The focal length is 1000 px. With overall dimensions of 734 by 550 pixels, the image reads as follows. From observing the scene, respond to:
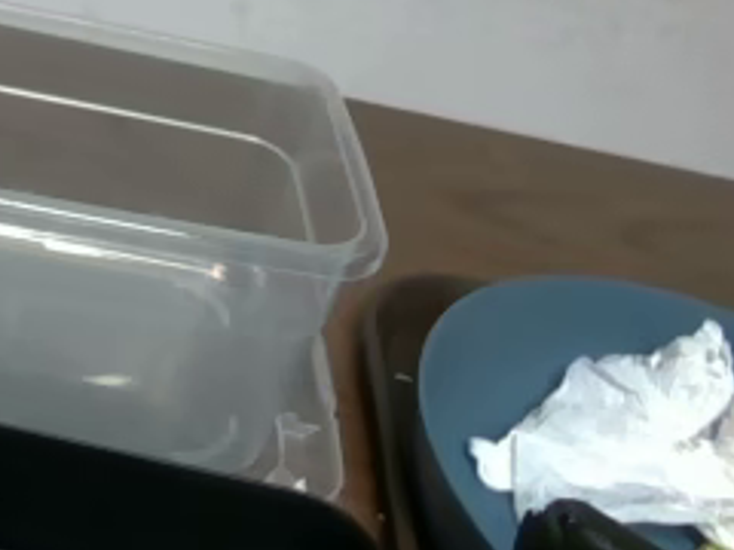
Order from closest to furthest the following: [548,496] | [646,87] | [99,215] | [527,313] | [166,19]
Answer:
1. [99,215]
2. [548,496]
3. [527,313]
4. [166,19]
5. [646,87]

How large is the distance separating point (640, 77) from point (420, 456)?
0.39 meters

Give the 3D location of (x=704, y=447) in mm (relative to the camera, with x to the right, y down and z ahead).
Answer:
(111, 58, 377)

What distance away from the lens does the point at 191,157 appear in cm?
38.1

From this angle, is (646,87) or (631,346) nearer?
(631,346)

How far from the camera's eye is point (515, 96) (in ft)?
2.06

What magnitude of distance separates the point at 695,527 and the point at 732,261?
24.6 cm

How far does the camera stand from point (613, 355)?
40.6 cm

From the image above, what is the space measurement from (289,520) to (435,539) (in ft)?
0.18

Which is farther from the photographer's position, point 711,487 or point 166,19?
point 166,19

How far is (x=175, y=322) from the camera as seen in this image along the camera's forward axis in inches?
11.47

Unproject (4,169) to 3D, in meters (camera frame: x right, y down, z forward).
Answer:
(-0.143, -0.041, 0.375)

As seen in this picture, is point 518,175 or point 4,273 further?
point 518,175

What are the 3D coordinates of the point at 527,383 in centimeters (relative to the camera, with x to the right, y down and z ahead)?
(5.7, 4.0, 39.9)

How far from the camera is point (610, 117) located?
644mm

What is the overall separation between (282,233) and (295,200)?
0.043 ft

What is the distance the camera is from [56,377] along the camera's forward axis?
0.30m

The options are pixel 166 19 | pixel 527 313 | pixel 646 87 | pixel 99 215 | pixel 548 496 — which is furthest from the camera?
pixel 646 87

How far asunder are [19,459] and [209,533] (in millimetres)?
57

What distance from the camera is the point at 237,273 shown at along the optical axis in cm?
27.7

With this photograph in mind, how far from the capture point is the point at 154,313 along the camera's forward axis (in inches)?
11.32

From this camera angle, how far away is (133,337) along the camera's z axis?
295mm

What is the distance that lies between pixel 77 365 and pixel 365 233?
0.10 m
